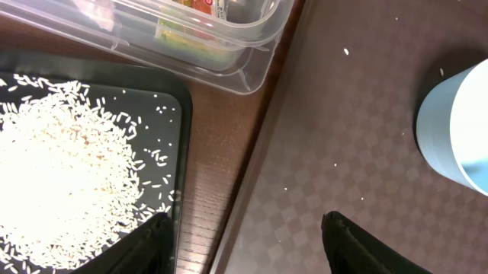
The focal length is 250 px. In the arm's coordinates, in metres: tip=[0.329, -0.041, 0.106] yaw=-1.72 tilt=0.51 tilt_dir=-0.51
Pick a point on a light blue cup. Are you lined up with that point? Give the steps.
Light blue cup: pixel (453, 113)
Going straight down, the gripper lands at: (218, 179)
Gap right in the picture ~ 0.180 m
Gap up in the picture ~ 0.054 m
Picture right, in the arm's axes = (cos(yaw), sin(yaw)) = (cos(-1.72), sin(-1.72)) = (-0.149, -0.989)
Picture up, in the arm's axes = (-sin(yaw), cos(yaw)) = (0.989, -0.149)
Move = gap right * picture right + gap up * picture up = 0.180 * (-0.149, -0.989) + 0.054 * (0.989, -0.149) = (0.027, -0.186) m
Target = tip + move = (0.329, -0.041) + (0.027, -0.186) = (0.356, -0.227) m
Distance to move = sqrt(0.027**2 + (-0.186)**2) = 0.188 m
Lined up (within 0.02 m)? 0.188 >= 0.02, so no
